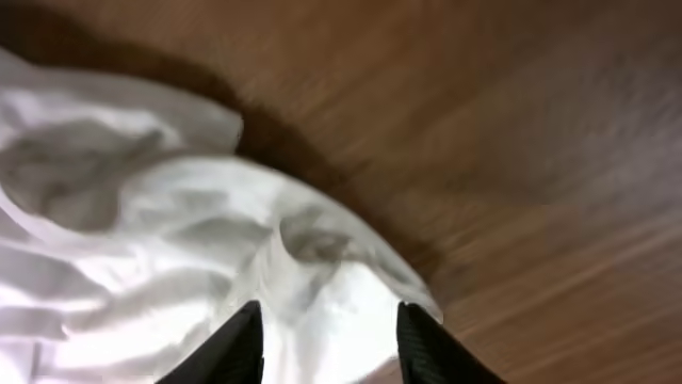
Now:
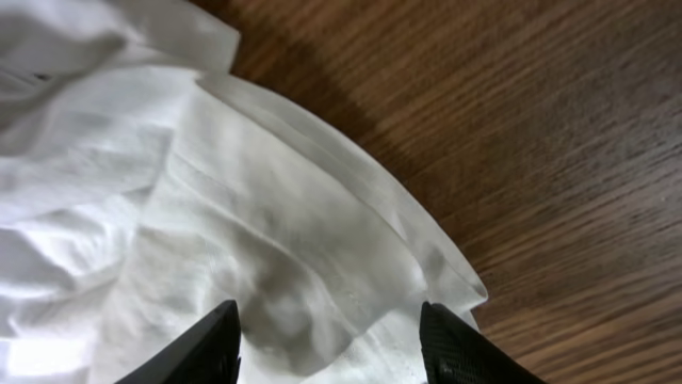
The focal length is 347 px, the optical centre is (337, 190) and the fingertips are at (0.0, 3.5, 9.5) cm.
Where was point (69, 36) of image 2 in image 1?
[121, 134]
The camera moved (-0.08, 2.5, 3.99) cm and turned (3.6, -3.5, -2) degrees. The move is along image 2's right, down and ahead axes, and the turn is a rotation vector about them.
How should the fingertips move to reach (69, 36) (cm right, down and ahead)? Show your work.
Same point in image 1: (121, 134)
Lens distortion: small
Without the rotation = (121, 134) rotated by (-3.6, 3.5, 2) degrees = (153, 151)
Disparity in y = 151 - 36 = 115 px
Pixels from centre = 151 - 190 = -39 px
Depth = (focal length * move down - pixels from centre * move ahead) / disparity = (347 * 2.5 - (-39) * 3.99) / 115 = (867.5 - (-155.61)) / 115 = 1023.11 / 115 = 8.9 cm
Right of the camera = (x - centre x) * depth / focal length = (69 - 337) * 8.9 / 347 = -6.9 cm
Down from the camera = (y - centre y) * depth / focal length = (36 - 190) * 8.9 / 347 = -3.9 cm
From the fingertips = (right, down, depth) - fingertips = (-6.9, -3.9, 8.9) - (0.0, 3.5, 9.5) = (-6.9, -7.4, -0.6) cm
If I closed now, would that point be between the fingertips? no
